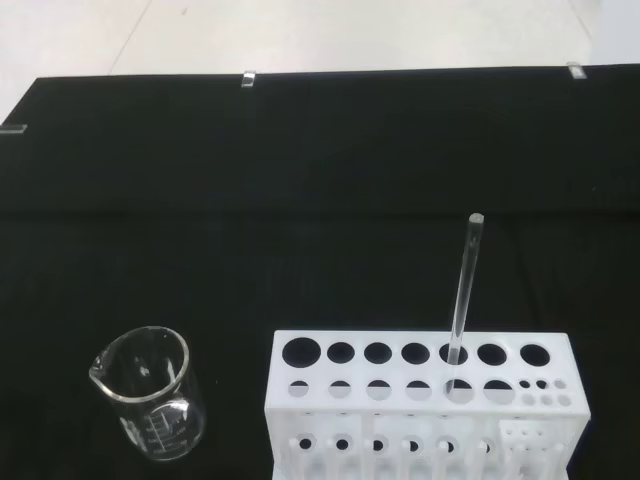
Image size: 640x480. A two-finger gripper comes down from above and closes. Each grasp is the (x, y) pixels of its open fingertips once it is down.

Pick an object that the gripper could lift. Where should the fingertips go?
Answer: [[91, 412], [203, 359]]

